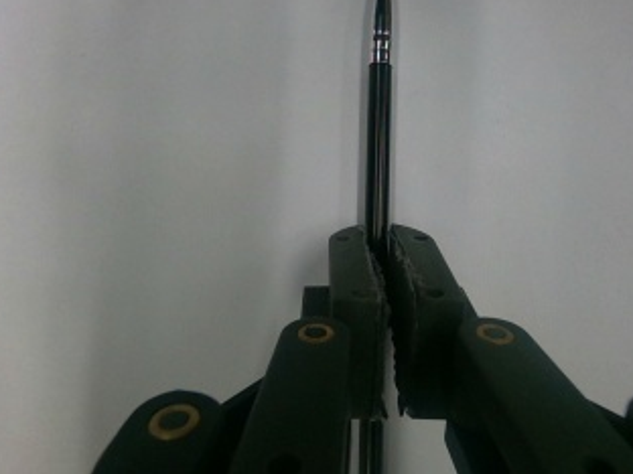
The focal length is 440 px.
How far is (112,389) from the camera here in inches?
4.38

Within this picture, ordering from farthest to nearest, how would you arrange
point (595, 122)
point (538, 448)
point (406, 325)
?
point (595, 122) → point (406, 325) → point (538, 448)

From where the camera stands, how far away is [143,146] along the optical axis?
0.116m

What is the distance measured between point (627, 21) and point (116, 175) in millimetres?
140

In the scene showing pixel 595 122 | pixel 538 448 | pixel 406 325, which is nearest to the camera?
pixel 538 448

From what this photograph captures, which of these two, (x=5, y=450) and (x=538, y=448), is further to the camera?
(x=5, y=450)

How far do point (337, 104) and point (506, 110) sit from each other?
4.4 centimetres

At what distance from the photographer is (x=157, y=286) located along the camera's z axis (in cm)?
11.3

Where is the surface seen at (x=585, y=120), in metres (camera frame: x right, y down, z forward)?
(0.070, -0.030, 0.110)

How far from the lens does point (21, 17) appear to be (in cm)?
12.0

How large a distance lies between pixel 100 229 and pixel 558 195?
0.117 meters

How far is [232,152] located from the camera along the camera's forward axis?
11.4 cm

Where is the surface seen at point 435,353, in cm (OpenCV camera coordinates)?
(2.0, 2.0, 7.3)

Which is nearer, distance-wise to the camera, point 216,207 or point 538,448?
point 538,448

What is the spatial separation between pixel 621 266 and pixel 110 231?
0.130m

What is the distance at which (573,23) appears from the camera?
11.2 cm

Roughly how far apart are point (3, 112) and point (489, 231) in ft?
0.425

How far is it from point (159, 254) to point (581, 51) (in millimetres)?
121

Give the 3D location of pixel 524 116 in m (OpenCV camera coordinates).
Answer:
(0.054, -0.031, 0.111)

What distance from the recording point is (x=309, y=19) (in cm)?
11.6

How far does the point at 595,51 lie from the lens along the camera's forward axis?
0.111 m

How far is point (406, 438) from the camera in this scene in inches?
3.71

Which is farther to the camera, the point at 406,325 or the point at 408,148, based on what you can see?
the point at 408,148
